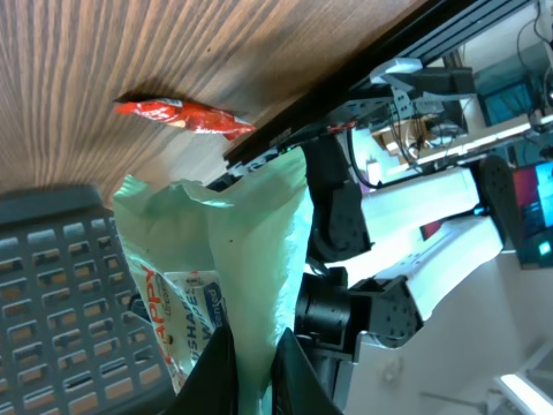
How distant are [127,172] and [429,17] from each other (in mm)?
349

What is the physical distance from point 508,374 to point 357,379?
1.375m

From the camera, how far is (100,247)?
0.417 m

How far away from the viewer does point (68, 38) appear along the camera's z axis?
0.547ft

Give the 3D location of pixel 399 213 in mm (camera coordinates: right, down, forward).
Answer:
(134, 7, 416)

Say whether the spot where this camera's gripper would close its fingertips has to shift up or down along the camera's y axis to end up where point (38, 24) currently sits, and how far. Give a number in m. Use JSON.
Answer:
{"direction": "up", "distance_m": 0.112}

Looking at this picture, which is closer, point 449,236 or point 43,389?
point 43,389

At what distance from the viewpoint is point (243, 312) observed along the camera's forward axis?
0.082 metres

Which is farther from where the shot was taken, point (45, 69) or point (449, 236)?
point (449, 236)

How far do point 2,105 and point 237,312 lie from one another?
0.690 ft

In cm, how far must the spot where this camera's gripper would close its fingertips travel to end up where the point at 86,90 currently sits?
19.6

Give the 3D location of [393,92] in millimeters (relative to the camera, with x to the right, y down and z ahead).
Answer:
(97, -96, 317)

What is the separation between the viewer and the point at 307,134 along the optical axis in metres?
0.379

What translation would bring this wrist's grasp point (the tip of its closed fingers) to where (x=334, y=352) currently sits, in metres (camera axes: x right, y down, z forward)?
(0.060, 0.101, 0.259)

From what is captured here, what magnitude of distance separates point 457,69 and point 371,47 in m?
0.096

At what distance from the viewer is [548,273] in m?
3.421

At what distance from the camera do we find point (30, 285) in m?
0.373

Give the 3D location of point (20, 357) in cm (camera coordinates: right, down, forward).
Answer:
(-25.3, 14.9, 35.2)

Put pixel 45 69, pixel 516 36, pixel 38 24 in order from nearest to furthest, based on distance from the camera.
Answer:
pixel 38 24, pixel 45 69, pixel 516 36

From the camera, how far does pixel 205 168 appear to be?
56.2cm

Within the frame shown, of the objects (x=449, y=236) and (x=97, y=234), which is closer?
(x=97, y=234)

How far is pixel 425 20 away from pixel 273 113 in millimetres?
167

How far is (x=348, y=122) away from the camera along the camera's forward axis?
37.8 centimetres

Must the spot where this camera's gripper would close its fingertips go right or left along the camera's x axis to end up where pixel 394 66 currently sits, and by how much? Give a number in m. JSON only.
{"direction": "right", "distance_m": 0.092}

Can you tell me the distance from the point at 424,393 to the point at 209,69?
10.920 ft

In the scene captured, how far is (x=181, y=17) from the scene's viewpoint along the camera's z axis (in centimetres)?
17.9

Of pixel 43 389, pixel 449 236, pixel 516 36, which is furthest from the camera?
pixel 516 36
